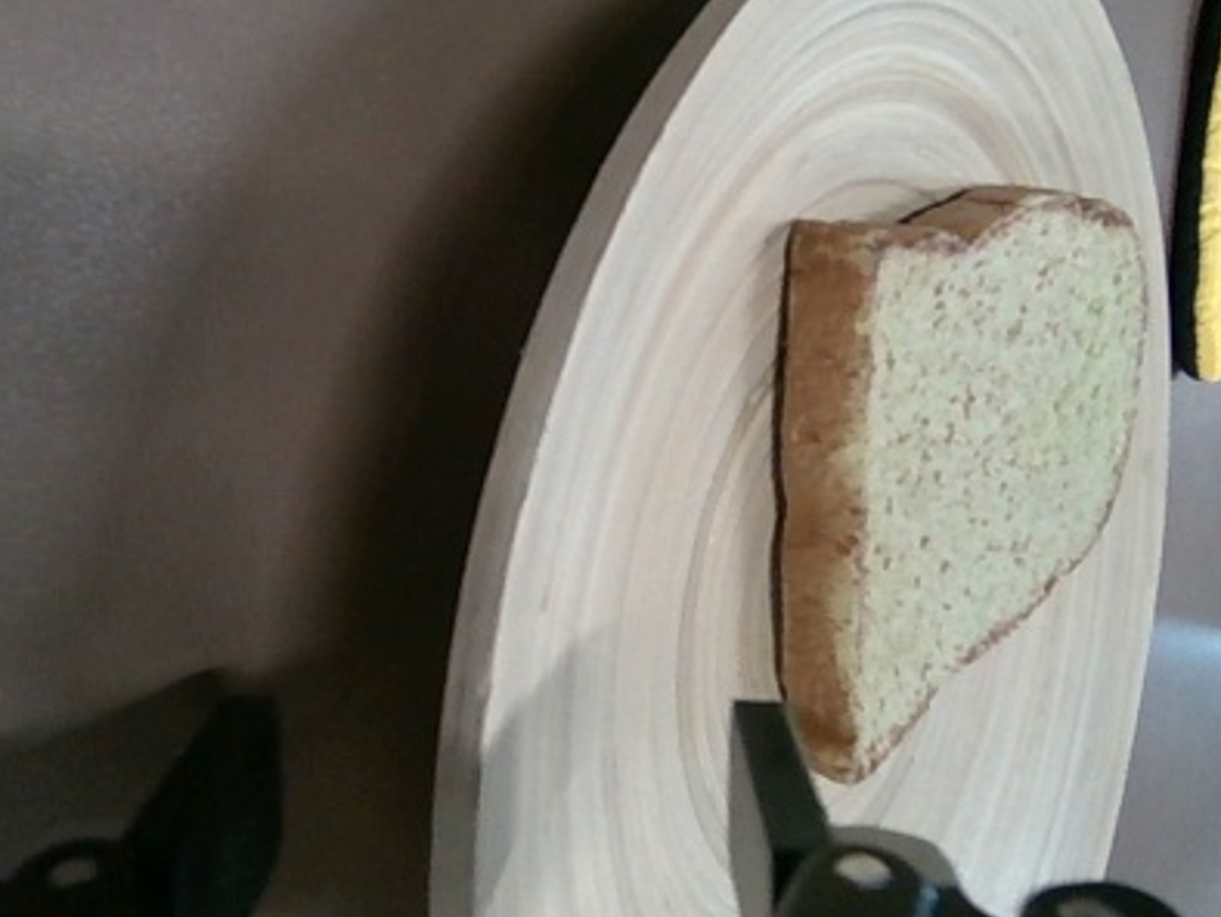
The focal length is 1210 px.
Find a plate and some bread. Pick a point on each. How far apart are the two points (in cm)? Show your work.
Plate: pixel (915, 48), depth ≈ 24.7 cm
Bread: pixel (962, 348), depth ≈ 26.2 cm
Gap in the image plane ≈ 6.4 cm
Depth gap = 26.2 - 24.7 = 1.5 cm
Distance = sqrt(gap in the image plane^2 + depth gap^2) = sqrt(6.4^2 + 1.5^2) = 6.6 cm
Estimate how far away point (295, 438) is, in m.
0.172
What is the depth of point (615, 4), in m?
0.222
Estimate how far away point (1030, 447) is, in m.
0.296
